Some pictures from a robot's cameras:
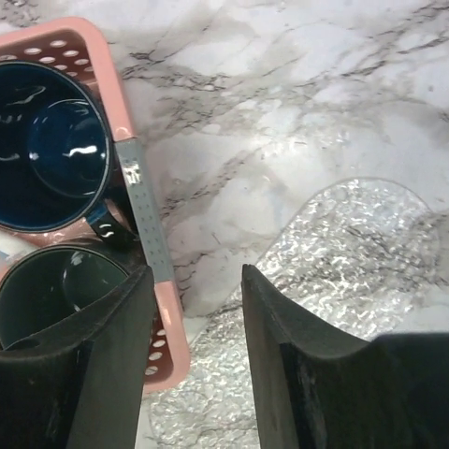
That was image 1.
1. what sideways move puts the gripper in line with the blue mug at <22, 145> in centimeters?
left: 12.5
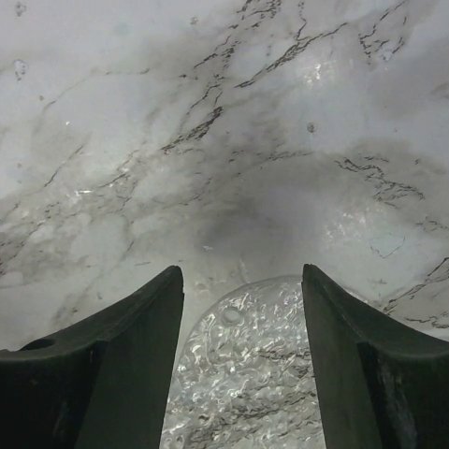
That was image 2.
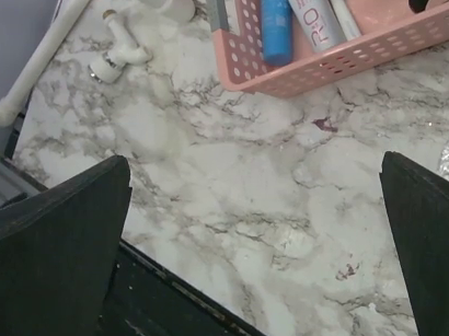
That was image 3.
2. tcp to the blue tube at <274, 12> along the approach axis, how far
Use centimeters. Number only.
26.9
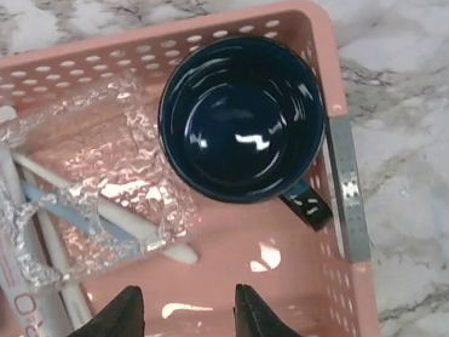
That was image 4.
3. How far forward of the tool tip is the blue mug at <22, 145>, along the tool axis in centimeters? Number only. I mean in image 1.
12.5
